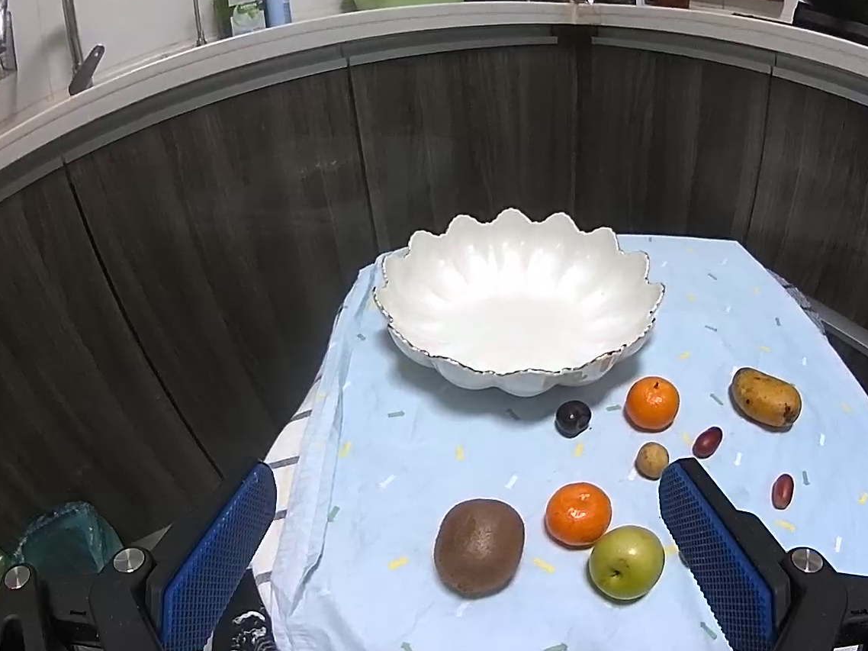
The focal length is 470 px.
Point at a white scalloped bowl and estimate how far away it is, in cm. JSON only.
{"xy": [519, 298], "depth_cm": 53.3}
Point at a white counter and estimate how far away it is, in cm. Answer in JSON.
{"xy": [473, 18], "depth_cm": 59.2}
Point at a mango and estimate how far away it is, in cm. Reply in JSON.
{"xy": [766, 396], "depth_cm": 34.5}
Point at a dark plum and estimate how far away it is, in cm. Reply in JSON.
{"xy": [573, 419], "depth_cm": 37.1}
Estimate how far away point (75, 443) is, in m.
0.53
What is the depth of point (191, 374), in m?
0.62
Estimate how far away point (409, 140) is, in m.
0.66
